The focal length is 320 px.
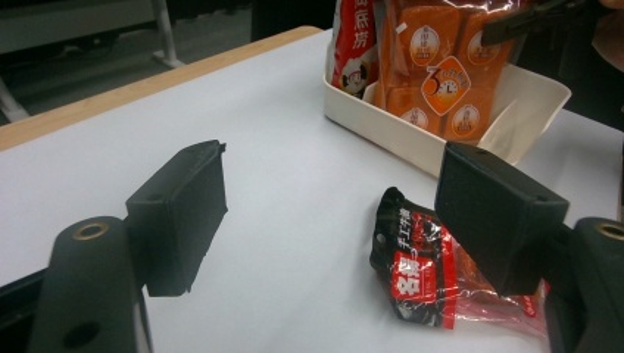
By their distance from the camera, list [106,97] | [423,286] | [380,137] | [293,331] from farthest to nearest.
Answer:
[106,97]
[380,137]
[423,286]
[293,331]

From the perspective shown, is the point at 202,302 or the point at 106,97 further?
the point at 106,97

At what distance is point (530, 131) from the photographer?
35.3 cm

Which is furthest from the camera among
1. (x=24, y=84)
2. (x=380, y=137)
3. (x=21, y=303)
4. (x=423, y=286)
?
(x=24, y=84)

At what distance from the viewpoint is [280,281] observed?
0.791 ft

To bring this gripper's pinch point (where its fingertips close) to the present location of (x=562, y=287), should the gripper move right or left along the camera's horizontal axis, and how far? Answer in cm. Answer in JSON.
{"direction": "right", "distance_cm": 5.1}

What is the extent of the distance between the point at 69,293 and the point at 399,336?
0.22m

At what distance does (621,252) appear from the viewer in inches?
2.42

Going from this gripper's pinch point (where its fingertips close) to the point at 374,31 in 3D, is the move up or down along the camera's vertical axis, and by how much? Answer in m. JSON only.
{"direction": "up", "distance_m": 0.150}

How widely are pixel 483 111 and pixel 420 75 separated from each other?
9.7 cm

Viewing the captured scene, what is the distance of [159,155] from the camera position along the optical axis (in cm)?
32.6

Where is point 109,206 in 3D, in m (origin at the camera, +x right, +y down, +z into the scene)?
(-0.174, 0.026, 0.273)

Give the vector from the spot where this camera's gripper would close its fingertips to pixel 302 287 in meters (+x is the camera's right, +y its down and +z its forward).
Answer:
(-0.012, 0.088, 0.131)

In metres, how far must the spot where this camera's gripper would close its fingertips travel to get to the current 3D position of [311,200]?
0.20

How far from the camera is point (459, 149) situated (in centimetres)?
9.9

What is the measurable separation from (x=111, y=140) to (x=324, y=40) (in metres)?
0.42

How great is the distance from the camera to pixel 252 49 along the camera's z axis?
563 millimetres

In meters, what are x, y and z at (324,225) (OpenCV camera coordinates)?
(0.011, 0.043, 0.284)

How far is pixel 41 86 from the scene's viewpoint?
4.995 ft

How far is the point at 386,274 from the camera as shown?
0.783ft

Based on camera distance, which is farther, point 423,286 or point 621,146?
point 621,146

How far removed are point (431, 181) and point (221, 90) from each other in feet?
0.96

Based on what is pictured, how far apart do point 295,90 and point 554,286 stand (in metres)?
0.41

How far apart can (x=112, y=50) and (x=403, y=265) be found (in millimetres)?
2184

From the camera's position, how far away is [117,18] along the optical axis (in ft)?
4.93

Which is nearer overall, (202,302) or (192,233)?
(192,233)

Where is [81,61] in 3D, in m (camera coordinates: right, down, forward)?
(-1.261, -0.636, 1.736)
